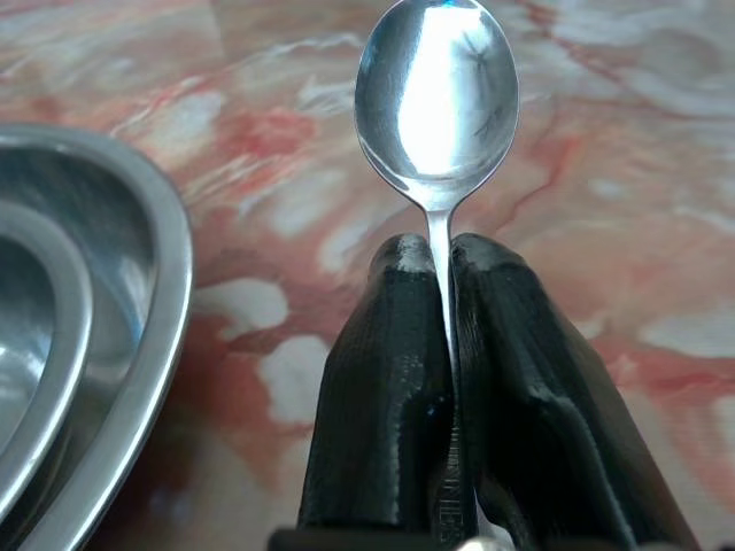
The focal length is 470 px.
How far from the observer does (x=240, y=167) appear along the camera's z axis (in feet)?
0.662

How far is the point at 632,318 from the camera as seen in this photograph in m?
0.136

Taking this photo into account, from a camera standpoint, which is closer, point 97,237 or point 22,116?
point 97,237

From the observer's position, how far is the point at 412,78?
112 mm

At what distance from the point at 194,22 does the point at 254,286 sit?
27.2cm

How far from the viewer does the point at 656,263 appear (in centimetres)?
15.0

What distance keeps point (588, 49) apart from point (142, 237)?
0.255 metres

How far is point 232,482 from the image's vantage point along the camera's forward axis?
0.111 m

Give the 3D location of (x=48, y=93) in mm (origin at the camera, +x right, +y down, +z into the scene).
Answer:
(-185, -103, 269)

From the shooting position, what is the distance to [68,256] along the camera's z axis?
0.408 feet

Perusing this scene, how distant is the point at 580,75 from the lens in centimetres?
24.0

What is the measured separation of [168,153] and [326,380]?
0.609 feet

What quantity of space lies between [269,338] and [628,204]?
13.7 centimetres

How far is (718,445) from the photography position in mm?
111

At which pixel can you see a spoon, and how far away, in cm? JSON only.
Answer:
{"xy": [438, 99], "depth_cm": 11.2}

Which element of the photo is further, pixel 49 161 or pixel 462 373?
pixel 49 161

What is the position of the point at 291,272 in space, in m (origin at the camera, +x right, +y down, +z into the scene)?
(-0.026, 0.001, 0.156)

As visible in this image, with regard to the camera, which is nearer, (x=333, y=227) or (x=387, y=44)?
(x=387, y=44)
